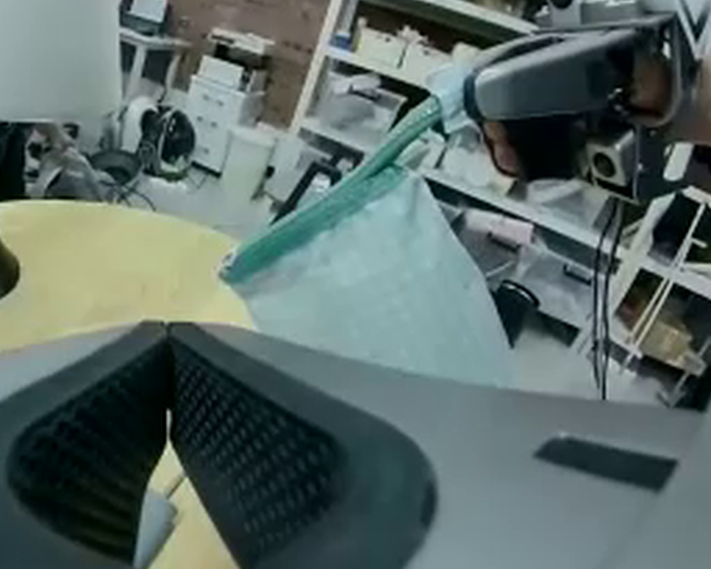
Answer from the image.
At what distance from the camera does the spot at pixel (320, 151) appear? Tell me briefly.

About 98.8 inches.

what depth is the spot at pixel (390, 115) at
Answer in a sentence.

It's about 90.4 inches away.

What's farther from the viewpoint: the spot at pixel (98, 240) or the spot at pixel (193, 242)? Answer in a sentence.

The spot at pixel (193, 242) is more distant.

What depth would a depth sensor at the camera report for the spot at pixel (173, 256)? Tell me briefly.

19.4 inches from the camera.

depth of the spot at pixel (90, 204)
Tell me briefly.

18.8 inches from the camera.

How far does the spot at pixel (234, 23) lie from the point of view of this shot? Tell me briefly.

Roughly 104.8 inches.

